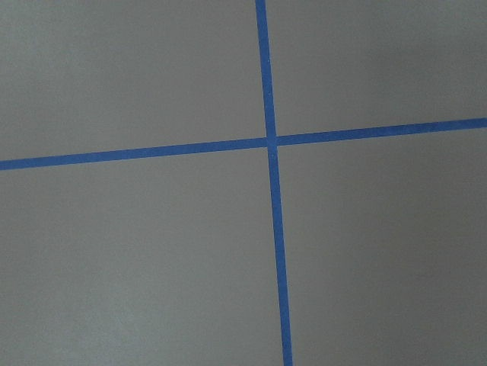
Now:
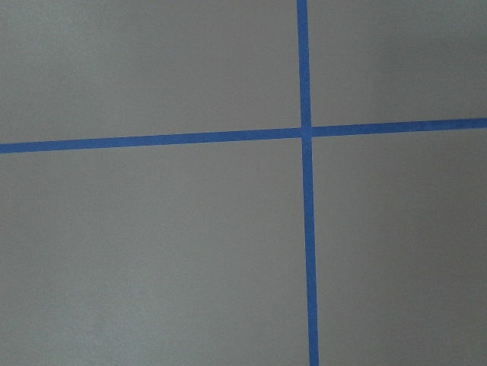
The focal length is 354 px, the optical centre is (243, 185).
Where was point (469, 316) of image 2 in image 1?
[436, 314]
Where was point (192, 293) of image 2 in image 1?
[168, 303]
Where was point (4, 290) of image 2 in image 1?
out of view
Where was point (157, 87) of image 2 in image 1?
[125, 103]
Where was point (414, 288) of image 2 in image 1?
[382, 289]
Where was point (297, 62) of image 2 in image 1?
[260, 75]
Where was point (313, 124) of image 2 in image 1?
[277, 134]
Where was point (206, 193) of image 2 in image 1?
[177, 204]
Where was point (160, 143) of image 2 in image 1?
[129, 157]
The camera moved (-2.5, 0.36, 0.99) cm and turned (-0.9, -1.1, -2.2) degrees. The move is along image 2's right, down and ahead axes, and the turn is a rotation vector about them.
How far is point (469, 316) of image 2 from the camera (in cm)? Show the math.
In image 1: (436, 314)
Lens distortion: small
Without the rotation = (436, 314) rotated by (0.9, 1.1, 2.2) degrees = (439, 317)
Disparity in x = 439 - 469 = -30 px
Pixels from centre = 439 - 243 = 196 px
Depth = (focal length · move right - pixels from centre · move ahead) / disparity = (354 · (-2.5) - 196 · 0.99) / (-30) = (-885 - 194.04) / (-30) = -1079.04 / (-30) = 36.0 cm
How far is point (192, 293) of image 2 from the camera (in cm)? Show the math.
In image 1: (168, 303)
Lens distortion: small
Without the rotation = (168, 303) rotated by (0.9, 1.1, 2.2) degrees = (171, 294)
Disparity in x = 171 - 192 = -21 px
Pixels from centre = 171 - 243 = -72 px
Depth = (focal length · move right - pixels from centre · move ahead) / disparity = (354 · (-2.5) - (-72) · 0.99) / (-21) = (-885 - (-71.28)) / (-21) = -813.72 / (-21) = 38.7 cm
